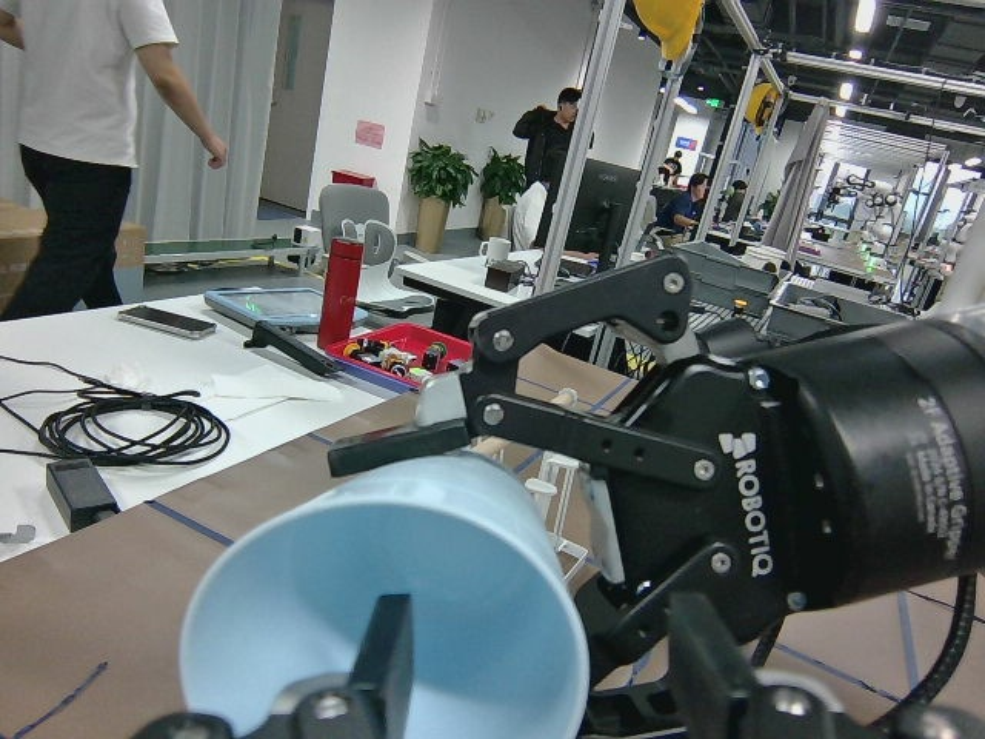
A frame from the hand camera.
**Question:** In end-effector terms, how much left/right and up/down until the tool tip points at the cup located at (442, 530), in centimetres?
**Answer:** Roughly 2.7 centimetres to the left and 1.2 centimetres up.

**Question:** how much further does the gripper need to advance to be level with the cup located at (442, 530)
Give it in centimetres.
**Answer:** 3.3 centimetres or so.

